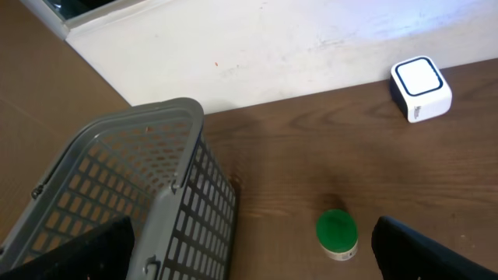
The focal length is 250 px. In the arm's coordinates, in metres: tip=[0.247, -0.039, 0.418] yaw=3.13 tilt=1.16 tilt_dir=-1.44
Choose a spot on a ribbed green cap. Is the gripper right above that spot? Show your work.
Ribbed green cap: at (336, 225)
Going straight down, the gripper lands: below the image
Error right in the image ≈ 0.038 m
Error up in the image ≈ 0.118 m
Image right, in the arm's axes = (cos(yaw), sin(yaw)) = (cos(3.13), sin(3.13)) = (-1.000, 0.012)
Image up, in the arm's axes = (-sin(yaw), cos(yaw)) = (-0.012, -1.000)
Move = error right × image right + error up × image up = 0.038 × (-1.000, 0.012) + 0.118 × (-0.012, -1.000) = (-0.039, -0.118) m
Goal = tip + move = (0.247, -0.039) + (-0.039, -0.118) = (0.208, -0.157) m
Distance to move = √((-0.039)² + (-0.118)²) = 0.124 m
Lined up (within 0.02 m)? 0.124 ≥ 0.02, so no
